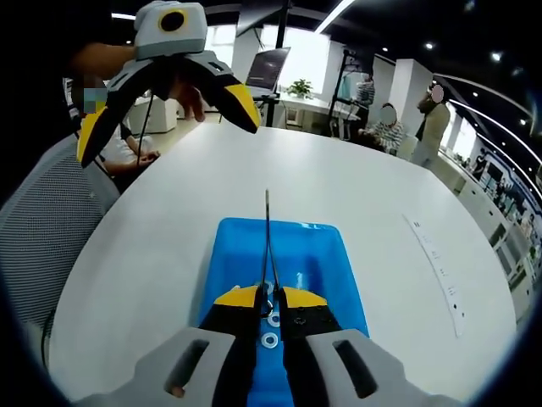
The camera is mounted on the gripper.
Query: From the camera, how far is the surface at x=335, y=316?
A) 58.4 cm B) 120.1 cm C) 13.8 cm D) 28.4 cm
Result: C
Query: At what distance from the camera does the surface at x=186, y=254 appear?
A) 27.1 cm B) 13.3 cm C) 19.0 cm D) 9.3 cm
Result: C
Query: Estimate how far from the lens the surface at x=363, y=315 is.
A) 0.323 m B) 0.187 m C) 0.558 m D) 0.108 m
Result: D
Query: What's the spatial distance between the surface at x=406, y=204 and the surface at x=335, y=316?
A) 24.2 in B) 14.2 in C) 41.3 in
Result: B
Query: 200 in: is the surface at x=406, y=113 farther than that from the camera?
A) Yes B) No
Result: B
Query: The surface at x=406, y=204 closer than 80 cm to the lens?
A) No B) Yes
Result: B
